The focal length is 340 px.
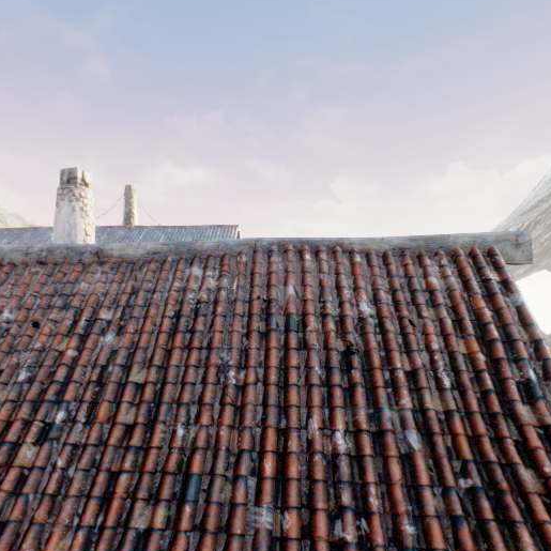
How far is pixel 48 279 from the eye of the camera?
434cm

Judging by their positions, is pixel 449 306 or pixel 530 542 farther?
pixel 449 306

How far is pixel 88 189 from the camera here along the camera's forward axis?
7390mm

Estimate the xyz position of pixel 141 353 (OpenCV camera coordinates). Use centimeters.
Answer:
(-143, 84, 352)

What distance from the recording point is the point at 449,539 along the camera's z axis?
2.46 m

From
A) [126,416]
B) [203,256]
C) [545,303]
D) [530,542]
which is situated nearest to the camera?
[530,542]

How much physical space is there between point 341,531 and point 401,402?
117cm

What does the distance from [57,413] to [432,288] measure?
415 centimetres

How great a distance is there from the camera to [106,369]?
3.45 meters

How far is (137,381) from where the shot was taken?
3.34m

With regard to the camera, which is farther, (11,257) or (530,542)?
(11,257)

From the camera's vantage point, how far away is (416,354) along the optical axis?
3.43 meters

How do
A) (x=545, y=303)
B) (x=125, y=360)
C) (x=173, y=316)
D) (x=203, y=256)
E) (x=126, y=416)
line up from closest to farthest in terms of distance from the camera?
1. (x=126, y=416)
2. (x=125, y=360)
3. (x=173, y=316)
4. (x=203, y=256)
5. (x=545, y=303)

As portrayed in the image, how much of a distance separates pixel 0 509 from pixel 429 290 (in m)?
4.59

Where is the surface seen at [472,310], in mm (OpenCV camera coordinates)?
(2111, 395, 3829)

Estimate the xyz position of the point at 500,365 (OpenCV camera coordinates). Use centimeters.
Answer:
(211, 86, 334)

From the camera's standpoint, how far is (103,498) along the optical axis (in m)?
2.64

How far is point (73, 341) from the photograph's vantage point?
364 cm

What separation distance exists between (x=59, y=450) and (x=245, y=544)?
1846 mm

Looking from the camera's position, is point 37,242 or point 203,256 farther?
point 37,242

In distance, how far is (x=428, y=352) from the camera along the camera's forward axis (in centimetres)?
348

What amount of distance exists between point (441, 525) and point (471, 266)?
281 centimetres

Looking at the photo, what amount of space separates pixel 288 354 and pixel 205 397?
3.01ft
